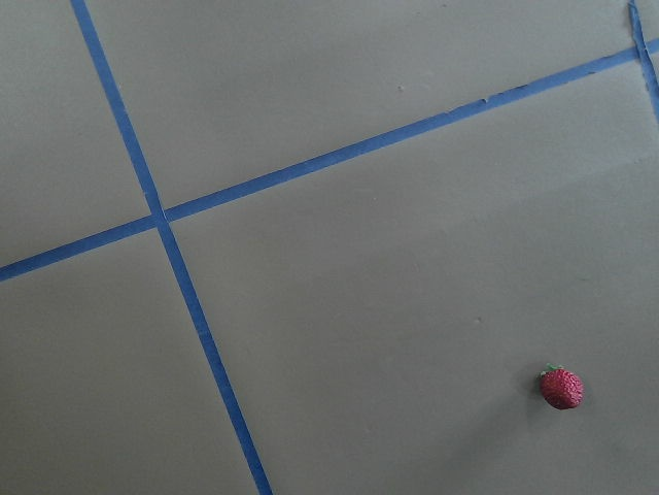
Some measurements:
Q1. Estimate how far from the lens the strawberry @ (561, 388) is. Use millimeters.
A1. I'd estimate 362 millimeters.

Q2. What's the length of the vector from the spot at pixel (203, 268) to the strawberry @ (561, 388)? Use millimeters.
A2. Best guess: 287 millimeters.

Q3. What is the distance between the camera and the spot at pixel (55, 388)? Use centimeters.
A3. The depth is 36.2 centimeters.

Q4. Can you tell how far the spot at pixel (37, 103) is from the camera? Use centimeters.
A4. Maybe 35.2 centimeters.

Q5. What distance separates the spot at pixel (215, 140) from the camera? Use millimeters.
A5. Approximately 361 millimeters.

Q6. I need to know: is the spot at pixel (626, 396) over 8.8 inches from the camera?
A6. Yes.

